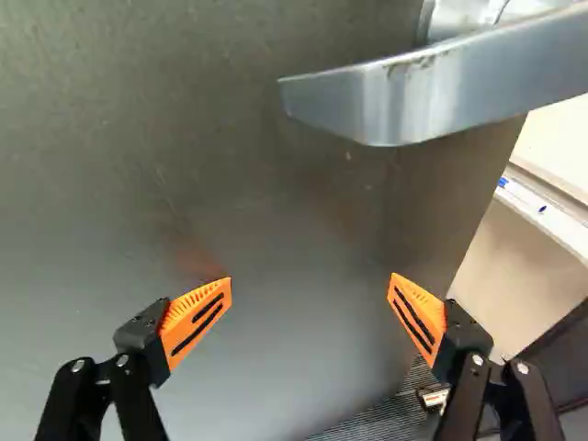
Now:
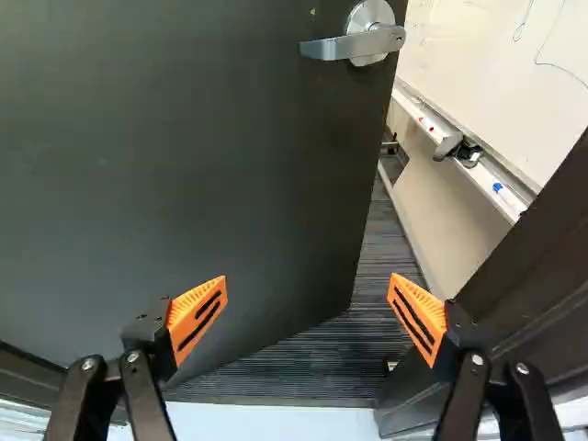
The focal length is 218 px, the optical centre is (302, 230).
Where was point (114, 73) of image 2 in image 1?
out of view
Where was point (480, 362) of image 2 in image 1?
on the gripper
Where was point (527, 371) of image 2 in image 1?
on the gripper
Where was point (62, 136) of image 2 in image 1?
out of view
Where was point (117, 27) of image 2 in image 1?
out of view
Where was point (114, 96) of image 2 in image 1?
out of view
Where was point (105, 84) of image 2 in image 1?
out of view
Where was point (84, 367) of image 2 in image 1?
on the gripper
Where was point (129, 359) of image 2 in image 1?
on the gripper
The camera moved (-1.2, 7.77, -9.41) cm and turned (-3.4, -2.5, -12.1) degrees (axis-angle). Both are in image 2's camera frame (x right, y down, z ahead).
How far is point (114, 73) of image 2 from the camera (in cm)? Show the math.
In image 1: out of view, so can't triangulate
Estimated depth ≈ 26.2 cm
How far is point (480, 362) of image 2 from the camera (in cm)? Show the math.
In image 1: it moves with the camera, so can't triangulate
Estimated depth ≈ 10.1 cm
